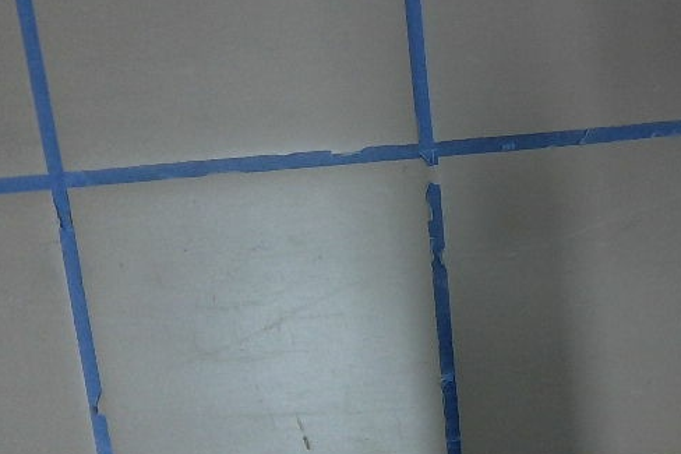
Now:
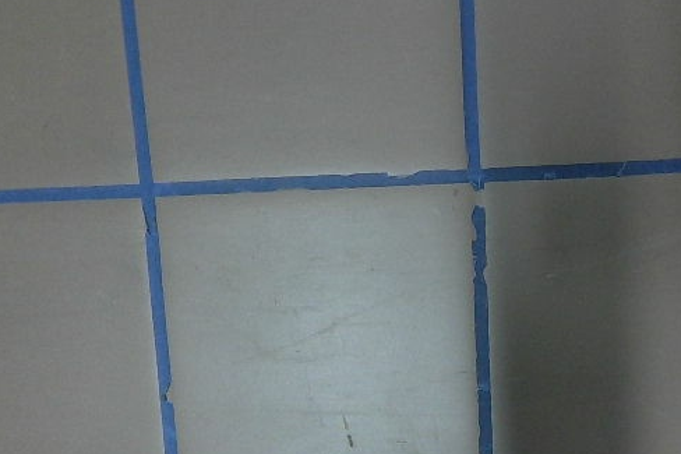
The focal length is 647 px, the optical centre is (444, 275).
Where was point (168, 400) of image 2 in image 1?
[99, 412]
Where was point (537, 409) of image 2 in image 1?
[506, 397]
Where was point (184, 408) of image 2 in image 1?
[119, 420]
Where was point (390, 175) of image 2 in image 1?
[333, 153]
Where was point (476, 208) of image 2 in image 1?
[431, 185]
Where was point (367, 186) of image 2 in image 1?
[309, 166]
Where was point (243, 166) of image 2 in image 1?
[167, 149]
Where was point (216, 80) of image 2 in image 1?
[129, 52]
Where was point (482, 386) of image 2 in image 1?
[446, 376]
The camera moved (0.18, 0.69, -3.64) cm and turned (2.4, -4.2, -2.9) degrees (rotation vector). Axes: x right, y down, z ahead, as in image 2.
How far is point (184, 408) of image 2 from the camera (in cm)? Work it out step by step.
In image 1: (119, 420)
Lens distortion: small
Without the rotation = (119, 420) rotated by (-2.4, 4.2, 2.9) degrees = (166, 428)
Parallax in y = 428 − 408 = 20 px
Pixels from centre = 428 − 275 = 153 px
Depth = (focal length × move down − pixels from centre × move ahead) ÷ parallax = (647 × 0.69 − 153 × (-3.64)) ÷ 20 = (446.43 − (-556.92)) ÷ 20 = 1003.35 ÷ 20 = 50.2 cm
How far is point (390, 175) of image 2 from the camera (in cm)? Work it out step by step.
In image 1: (333, 153)
Lens distortion: small
Without the rotation = (333, 153) rotated by (-2.4, 4.2, 2.9) degrees = (387, 178)
Parallax in x = 387 − 390 = -3 px, too small to triangulate
Depth ≈ 46.8 cm
